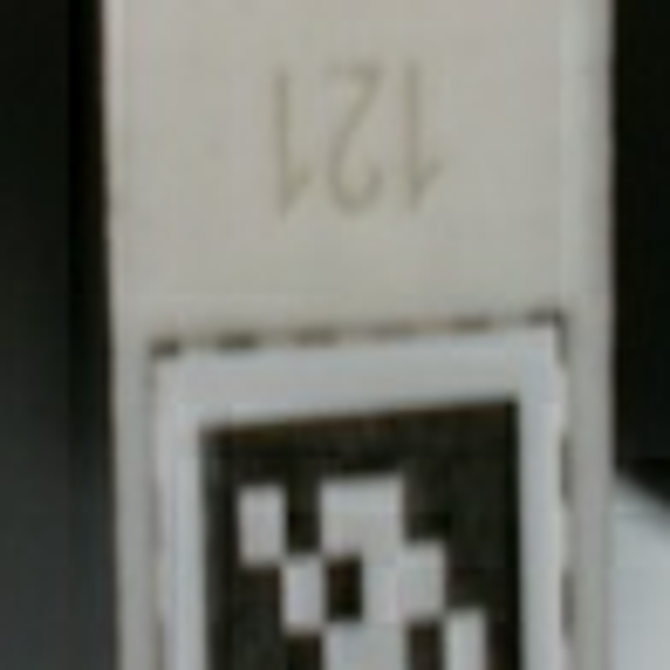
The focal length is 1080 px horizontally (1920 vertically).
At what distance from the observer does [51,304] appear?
0.101 meters

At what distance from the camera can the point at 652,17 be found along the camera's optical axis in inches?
4.07

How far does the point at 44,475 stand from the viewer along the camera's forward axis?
10.4 centimetres

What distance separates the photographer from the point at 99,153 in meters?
0.100

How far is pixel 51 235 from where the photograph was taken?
0.329ft

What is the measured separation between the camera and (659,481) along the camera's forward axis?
11.1cm

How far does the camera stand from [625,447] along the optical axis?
11.0 centimetres

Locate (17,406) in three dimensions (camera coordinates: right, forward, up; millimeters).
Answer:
(-31, 103, -4)

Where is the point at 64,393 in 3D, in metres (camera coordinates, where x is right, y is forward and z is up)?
(-0.026, 0.103, -0.003)

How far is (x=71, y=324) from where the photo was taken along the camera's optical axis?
10.2 cm

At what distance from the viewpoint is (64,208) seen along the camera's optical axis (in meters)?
0.100
